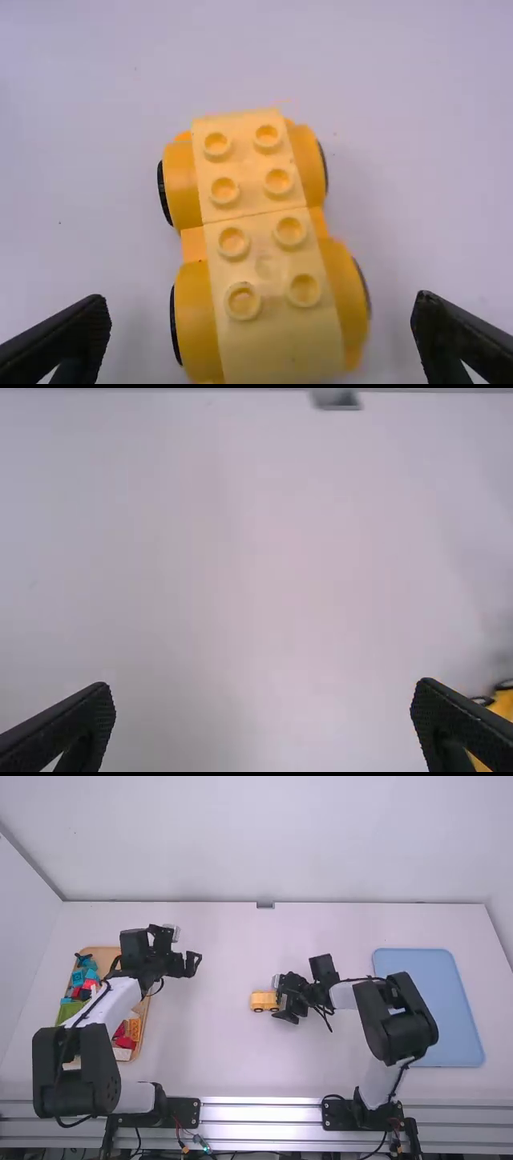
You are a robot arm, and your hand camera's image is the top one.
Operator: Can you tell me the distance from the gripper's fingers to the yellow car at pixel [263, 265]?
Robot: Looks like 1.8 centimetres.
